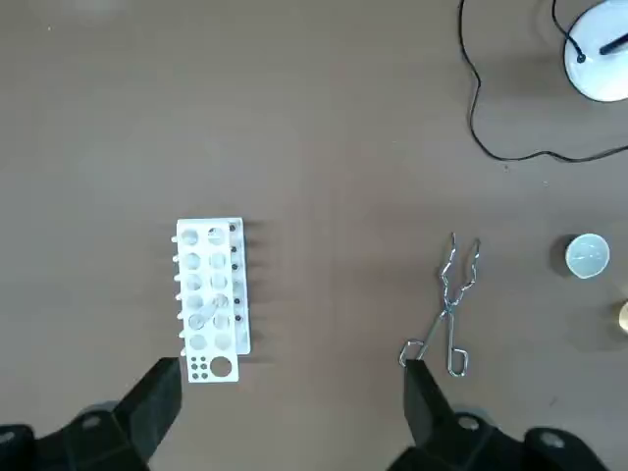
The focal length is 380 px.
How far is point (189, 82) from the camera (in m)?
0.565
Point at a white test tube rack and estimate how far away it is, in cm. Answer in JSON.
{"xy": [211, 299], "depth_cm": 51.0}
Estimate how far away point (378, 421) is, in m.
0.635
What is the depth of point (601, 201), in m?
0.583
